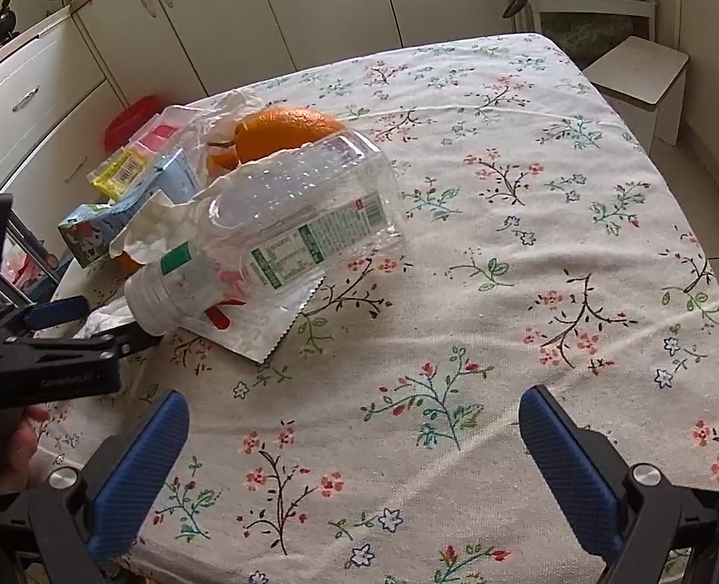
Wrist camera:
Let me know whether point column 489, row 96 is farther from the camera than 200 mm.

Yes.

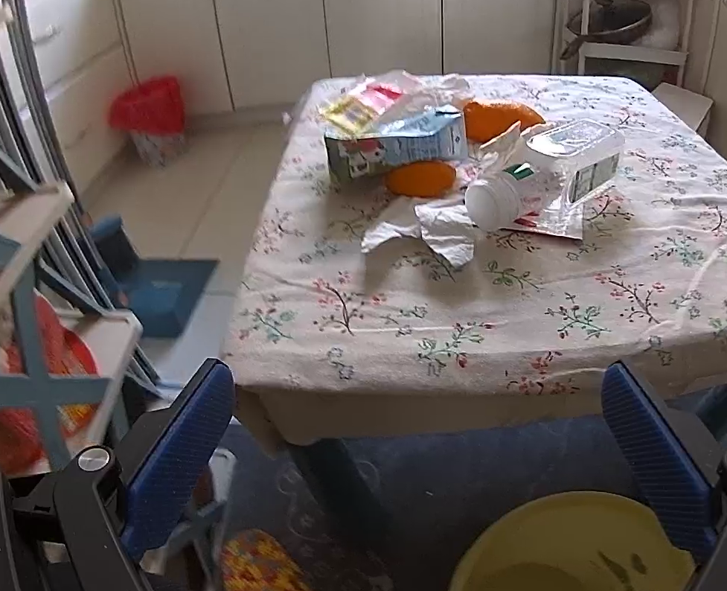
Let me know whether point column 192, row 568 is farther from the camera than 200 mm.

Yes.

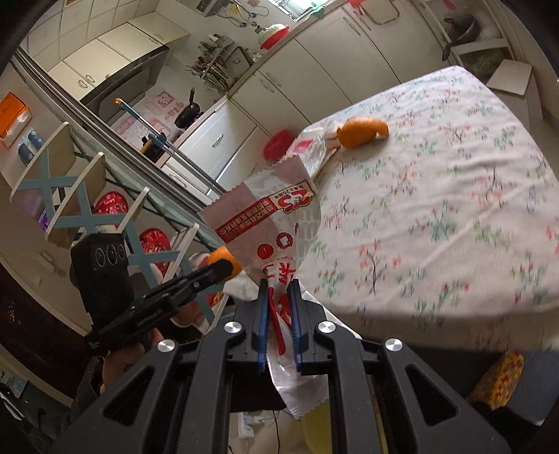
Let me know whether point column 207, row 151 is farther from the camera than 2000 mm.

No.

